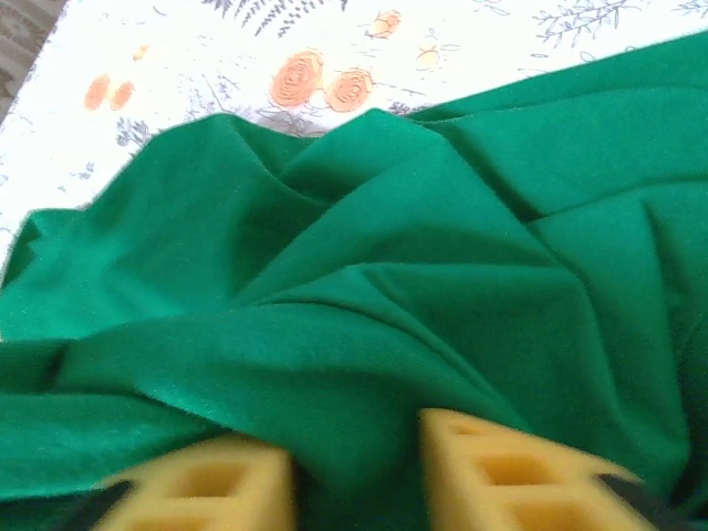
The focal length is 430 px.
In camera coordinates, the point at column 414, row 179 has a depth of 13.5cm.
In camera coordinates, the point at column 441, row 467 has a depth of 7.1cm.
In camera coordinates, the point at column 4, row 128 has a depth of 42.6cm.
